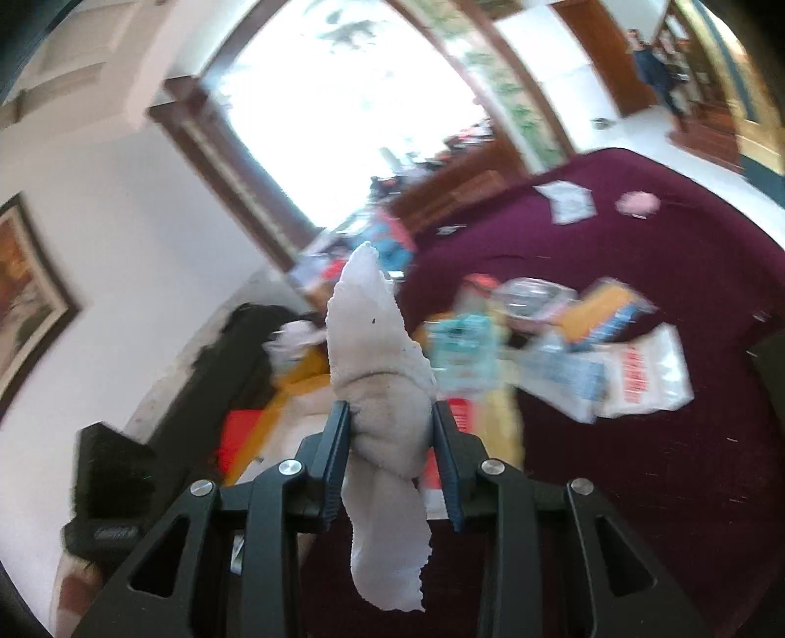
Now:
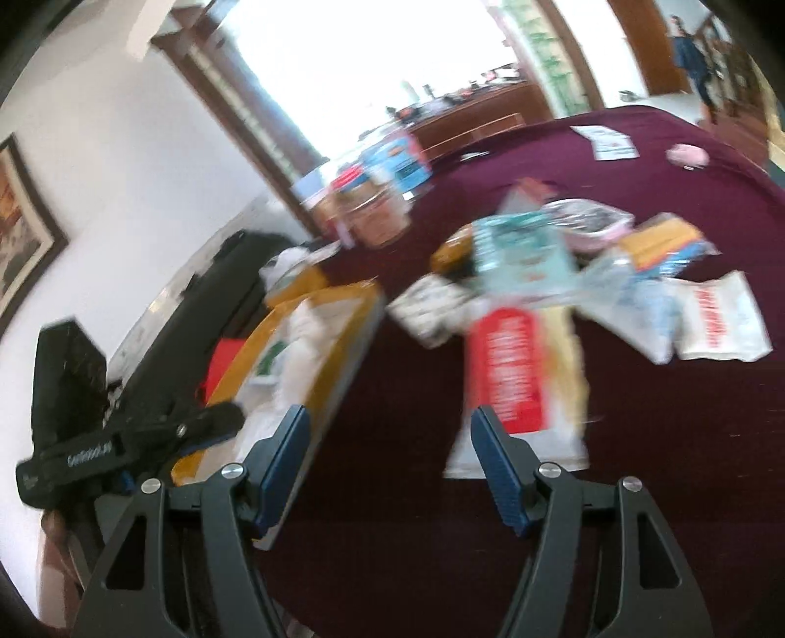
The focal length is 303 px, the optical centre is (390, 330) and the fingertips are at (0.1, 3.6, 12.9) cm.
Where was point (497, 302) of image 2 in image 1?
[445, 394]
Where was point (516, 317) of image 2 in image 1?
[458, 405]
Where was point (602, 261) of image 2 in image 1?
[537, 340]
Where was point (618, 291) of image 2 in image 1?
[548, 368]
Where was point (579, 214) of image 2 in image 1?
[523, 296]
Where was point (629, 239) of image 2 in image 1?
[564, 314]
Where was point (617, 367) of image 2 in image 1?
[551, 430]
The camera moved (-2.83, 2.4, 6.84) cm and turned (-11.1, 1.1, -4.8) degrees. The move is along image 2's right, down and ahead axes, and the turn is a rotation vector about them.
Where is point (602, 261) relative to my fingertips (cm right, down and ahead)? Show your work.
In image 1: (537, 340)
Lens distortion: too large to triangulate
Depth by eye ≈ 17.6 cm
Right of the camera ≈ 15.3 cm
Down from the camera ≈ -5.0 cm
From the fingertips = (right, down, depth) − fingertips = (15.3, -5.0, 17.6) − (0.1, 3.6, 12.9) = (15.2, -8.6, 4.7) cm
If I closed now, would that point be between the fingertips? no
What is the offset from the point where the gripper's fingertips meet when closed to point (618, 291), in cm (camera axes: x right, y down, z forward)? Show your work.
In image 1: (548, 368)
Lens distortion: too large to triangulate
Depth by eye ≈ 15.7 cm
Right of the camera ≈ 15.0 cm
Down from the camera ≈ -2.6 cm
From the fingertips = (right, down, depth) − fingertips = (15.0, -2.6, 15.7) − (0.1, 3.6, 12.9) = (14.9, -6.2, 2.8) cm
If I closed now, would that point be between the fingertips? no
